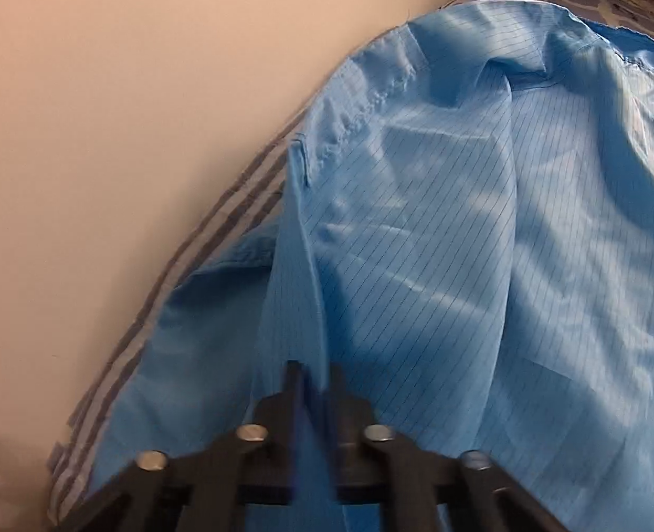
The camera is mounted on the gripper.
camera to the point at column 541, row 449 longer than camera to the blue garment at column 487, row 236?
No

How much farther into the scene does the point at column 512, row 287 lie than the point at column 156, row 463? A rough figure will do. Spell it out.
Four inches

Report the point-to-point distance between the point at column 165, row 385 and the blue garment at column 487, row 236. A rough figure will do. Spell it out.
Nine inches

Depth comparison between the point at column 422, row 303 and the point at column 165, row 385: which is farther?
The point at column 165, row 385

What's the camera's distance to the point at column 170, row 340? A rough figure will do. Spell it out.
Nine inches

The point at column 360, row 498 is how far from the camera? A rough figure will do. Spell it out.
Three inches

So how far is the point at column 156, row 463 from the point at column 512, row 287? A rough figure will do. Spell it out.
Seven inches

